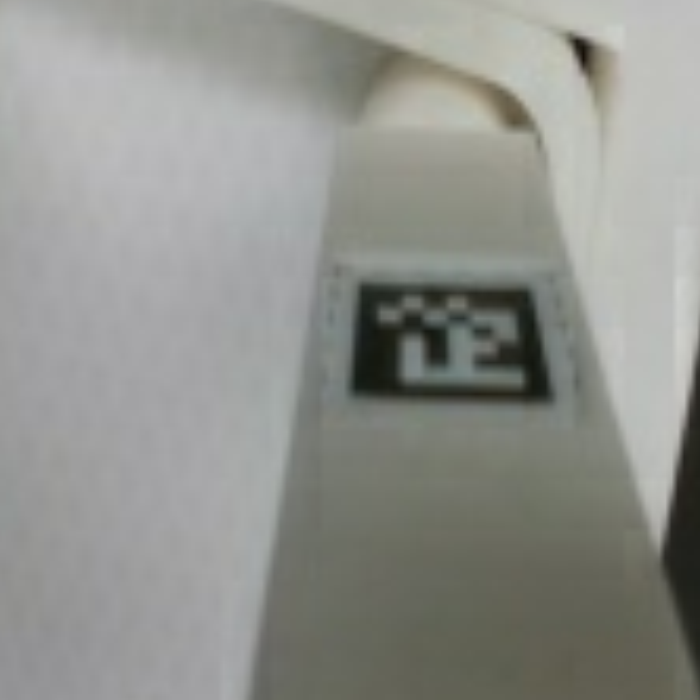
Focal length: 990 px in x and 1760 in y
sensor-to-spot at pixel x=368, y=104 distance: 18.0 centimeters
the spot at pixel x=570, y=457 camera distance: 8.9 centimeters
lens-to-spot at pixel x=507, y=520 distance: 8.2 centimeters
